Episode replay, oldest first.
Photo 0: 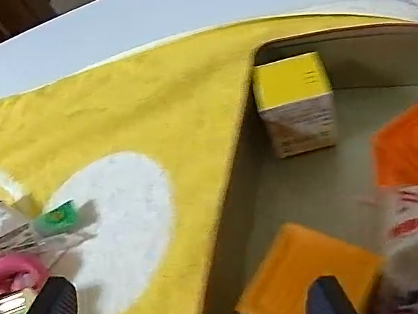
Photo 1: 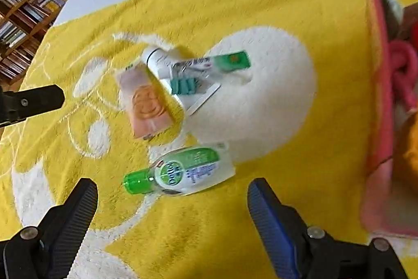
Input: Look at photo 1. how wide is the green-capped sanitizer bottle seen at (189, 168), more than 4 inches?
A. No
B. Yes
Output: A. No
